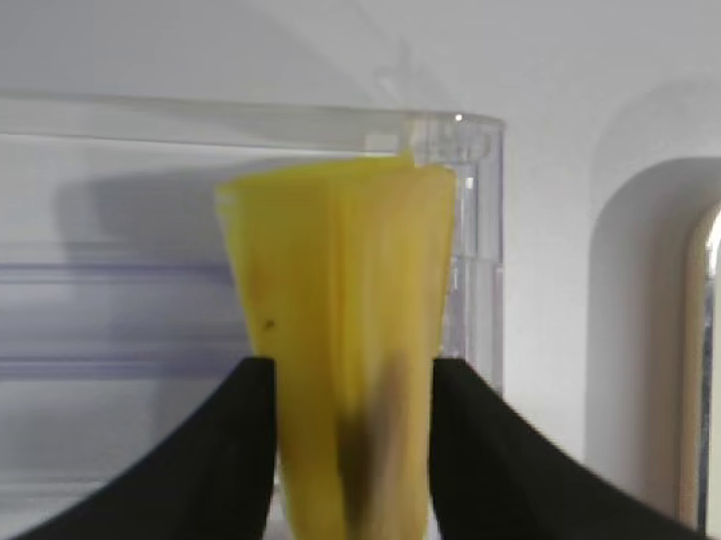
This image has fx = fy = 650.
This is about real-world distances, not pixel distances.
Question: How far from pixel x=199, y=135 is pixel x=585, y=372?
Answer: Looks like 13 cm.

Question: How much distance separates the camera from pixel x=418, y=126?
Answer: Pixel x=418, y=126 sits about 19 cm away.

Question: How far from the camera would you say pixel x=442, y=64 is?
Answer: Maybe 19 cm.

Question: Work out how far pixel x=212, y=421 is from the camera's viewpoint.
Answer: The depth is 9 cm.

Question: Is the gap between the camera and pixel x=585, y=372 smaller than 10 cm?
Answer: no

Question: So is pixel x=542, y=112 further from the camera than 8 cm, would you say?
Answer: yes

